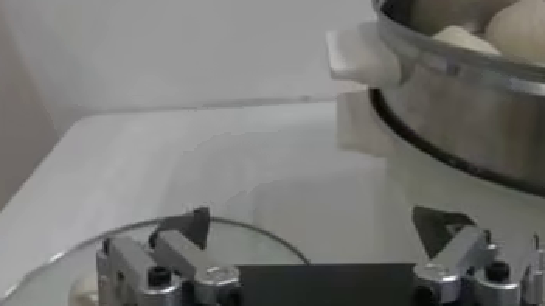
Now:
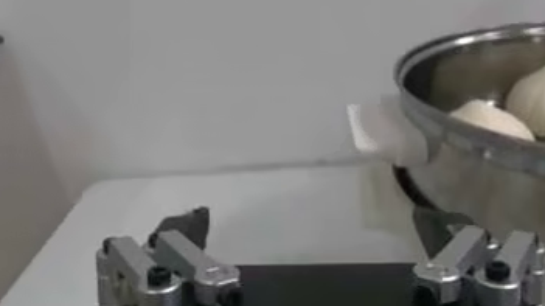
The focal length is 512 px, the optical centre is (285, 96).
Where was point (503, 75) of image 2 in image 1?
[483, 6]
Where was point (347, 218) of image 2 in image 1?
[328, 150]
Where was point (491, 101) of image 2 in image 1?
[470, 30]
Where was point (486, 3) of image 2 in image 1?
out of view
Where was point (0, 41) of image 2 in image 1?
out of view
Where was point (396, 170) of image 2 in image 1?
[374, 95]
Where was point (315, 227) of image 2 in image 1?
[297, 158]
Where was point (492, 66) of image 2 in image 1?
out of view
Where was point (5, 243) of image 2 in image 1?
out of view
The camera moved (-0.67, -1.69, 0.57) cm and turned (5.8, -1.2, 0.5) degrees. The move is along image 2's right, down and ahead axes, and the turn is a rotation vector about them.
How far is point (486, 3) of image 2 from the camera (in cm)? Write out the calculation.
In image 1: out of view, so can't triangulate
Depth by eye ~ 64.0 cm
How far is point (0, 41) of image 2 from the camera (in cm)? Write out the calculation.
In image 1: out of view, so can't triangulate
Depth by eye ~ 66.8 cm
